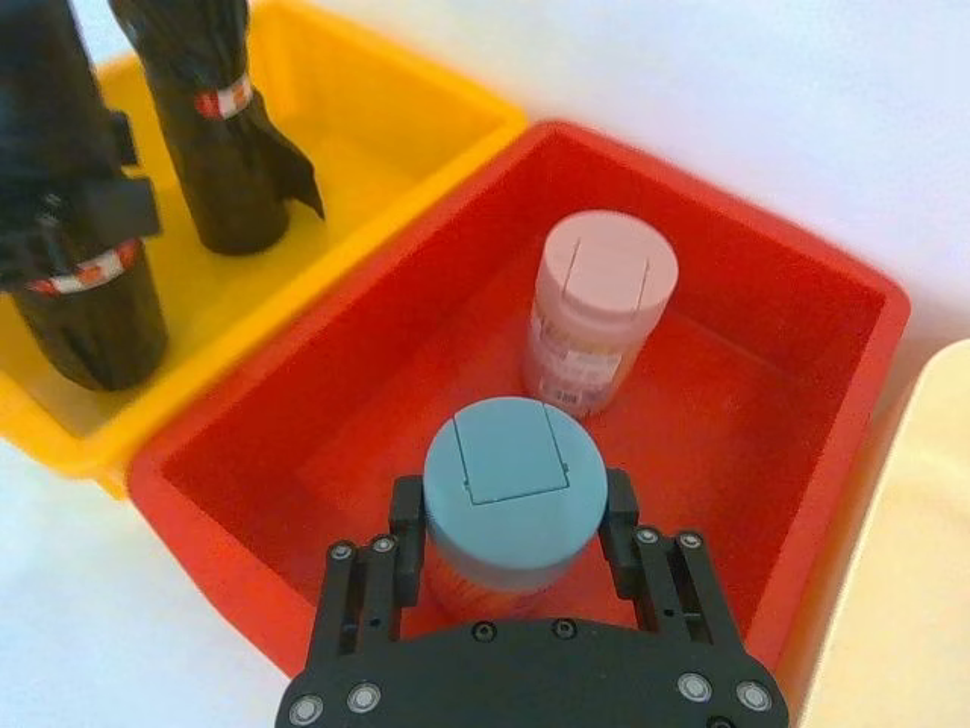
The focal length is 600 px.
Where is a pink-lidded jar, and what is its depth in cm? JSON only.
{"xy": [602, 302], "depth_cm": 20.6}
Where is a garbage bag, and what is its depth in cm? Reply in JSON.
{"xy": [68, 296], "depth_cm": 20.4}
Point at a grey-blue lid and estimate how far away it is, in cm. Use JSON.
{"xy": [508, 476], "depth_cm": 15.4}
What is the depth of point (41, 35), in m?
0.14
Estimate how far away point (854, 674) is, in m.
0.23
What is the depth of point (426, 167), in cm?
33.6
